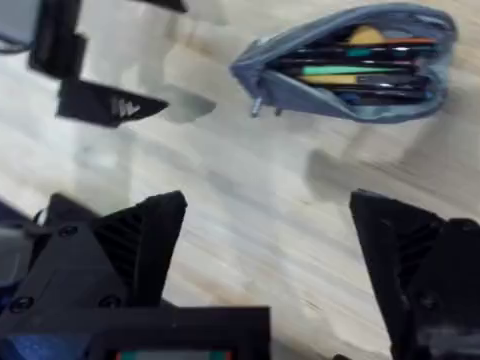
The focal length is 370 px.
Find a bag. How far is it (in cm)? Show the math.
Location: (403, 20)
Edges: (234, 63), (450, 63)
Span in the image = 450 - 234 = 216 px
Physical span ~ 21.8 cm
Distance from the camera = focal length * physical span / span in the image = 370 * 21.8 / 216 = 37.3 cm
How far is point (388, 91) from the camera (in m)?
0.382
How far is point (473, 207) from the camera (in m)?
0.411
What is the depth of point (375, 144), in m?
0.433
